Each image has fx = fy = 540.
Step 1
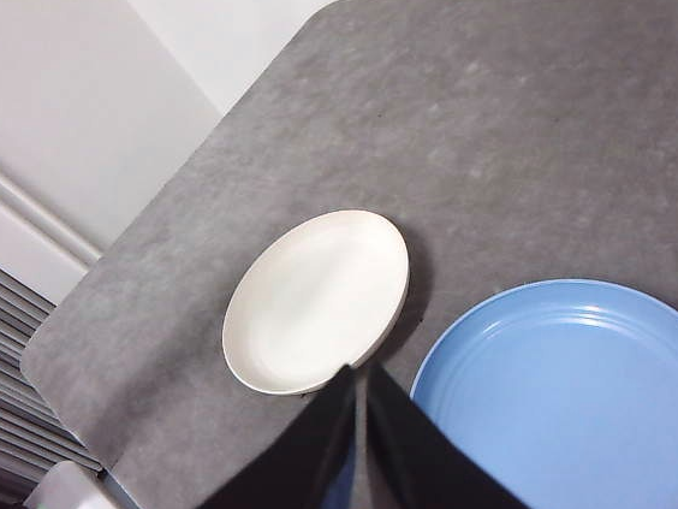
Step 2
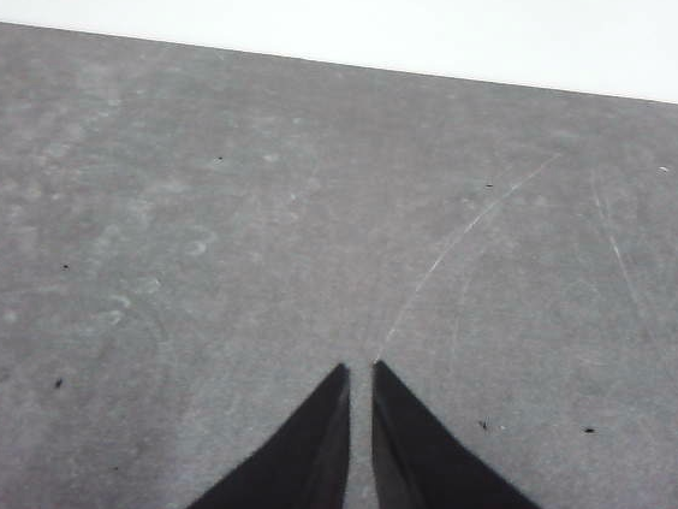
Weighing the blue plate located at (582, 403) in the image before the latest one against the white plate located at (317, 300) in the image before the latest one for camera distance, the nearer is the blue plate.
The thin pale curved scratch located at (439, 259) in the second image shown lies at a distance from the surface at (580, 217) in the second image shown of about 15.0 cm.
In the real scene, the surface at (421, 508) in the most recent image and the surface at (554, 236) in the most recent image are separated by 37.0 cm, point to point.
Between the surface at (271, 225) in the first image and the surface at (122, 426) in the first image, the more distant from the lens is the surface at (271, 225) in the first image.
